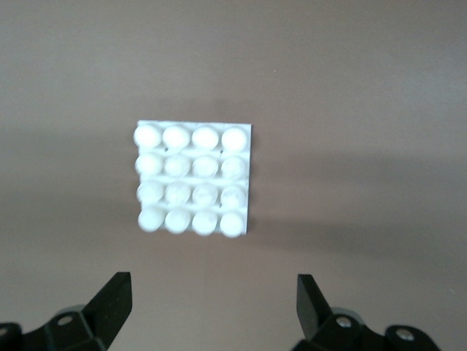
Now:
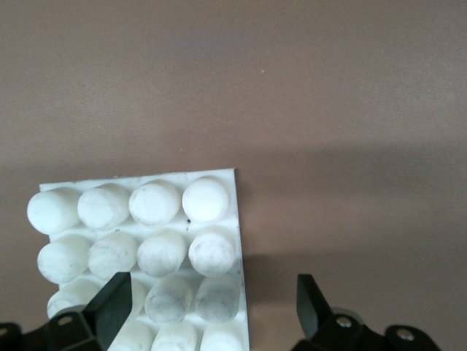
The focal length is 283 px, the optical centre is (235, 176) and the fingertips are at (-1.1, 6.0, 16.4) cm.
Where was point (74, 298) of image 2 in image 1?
[155, 186]
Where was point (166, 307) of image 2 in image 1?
[204, 195]
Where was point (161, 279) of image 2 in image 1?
[204, 180]
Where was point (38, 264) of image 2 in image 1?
[135, 165]
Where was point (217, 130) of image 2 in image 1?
[244, 101]
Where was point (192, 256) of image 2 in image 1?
[223, 169]
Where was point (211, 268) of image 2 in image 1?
[233, 175]
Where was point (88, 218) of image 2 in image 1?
[170, 141]
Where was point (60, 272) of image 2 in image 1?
[149, 169]
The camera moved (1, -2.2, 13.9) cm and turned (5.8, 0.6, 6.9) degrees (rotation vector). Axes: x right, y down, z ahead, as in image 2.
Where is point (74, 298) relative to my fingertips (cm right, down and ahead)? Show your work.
In image 1: (155, 186)
Lens distortion: small
With the camera's turn undone = (155, 186) rotated by (-5.8, -0.6, -6.9) degrees = (154, 225)
Shift in x = 154 - 74 = 80 px
Pixels from centre = 154 - 235 = -81 px
Depth = (focal length * move right - pixels from centre * move ahead) / shift = (283 * 1 - (-81) * 13.9) / 80 = (283 - (-1125.9)) / 80 = 1408.9 / 80 = 17.6 cm
Right of the camera = (x - centre x) * depth / focal length = (74 - 235) * 17.6 / 283 = -10.0 cm
Down from the camera = (y - centre y) * depth / focal length = (298 - 176) * 17.6 / 283 = 7.6 cm
Offset = (right, down, depth) - fingertips = (-10.0, 7.6, 17.6) - (-1.1, 6.0, 16.4) = (-8.9, 1.6, 1.2) cm
Would closing now pinch that exact spot? no
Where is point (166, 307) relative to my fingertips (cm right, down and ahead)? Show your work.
In image 1: (204, 195)
Lens distortion: small
With the camera's turn undone = (204, 195) rotated by (-5.8, -0.6, -6.9) degrees = (205, 228)
Shift in y = 228 - 307 = -79 px
Pixels from centre = 228 - 176 = 52 px
Depth = (focal length * move down - pixels from centre * move ahead) / shift = (283 * (-2.2) - 52 * 13.9) / (-79) = (-622.6 - 722.8) / (-79) = -1345.4 / (-79) = 17.0 cm
Right of the camera = (x - centre x) * depth / focal length = (166 - 235) * 17.0 / 283 = -4.1 cm
Down from the camera = (y - centre y) * depth / focal length = (307 - 176) * 17.0 / 283 = 7.9 cm
Offset = (right, down, depth) - fingertips = (-4.1, 7.9, 17.0) - (-1.1, 6.0, 16.4) = (-3.0, 1.9, 0.6) cm
Would closing now pinch that exact spot? no
